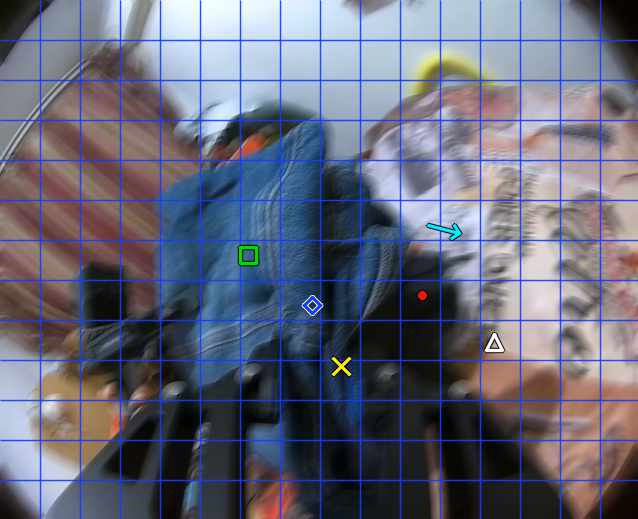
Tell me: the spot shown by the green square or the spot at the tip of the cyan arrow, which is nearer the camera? The spot shown by the green square.
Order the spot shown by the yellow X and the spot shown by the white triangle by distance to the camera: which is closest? The spot shown by the yellow X.
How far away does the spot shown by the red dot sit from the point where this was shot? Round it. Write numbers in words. Thirty-two centimetres.
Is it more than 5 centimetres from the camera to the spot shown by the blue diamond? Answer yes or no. Yes.
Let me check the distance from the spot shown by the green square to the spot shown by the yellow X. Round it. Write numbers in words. Eight centimetres.
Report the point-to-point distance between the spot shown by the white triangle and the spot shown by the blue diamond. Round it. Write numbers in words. Twenty-three centimetres.
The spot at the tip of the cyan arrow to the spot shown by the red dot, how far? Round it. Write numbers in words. Eleven centimetres.
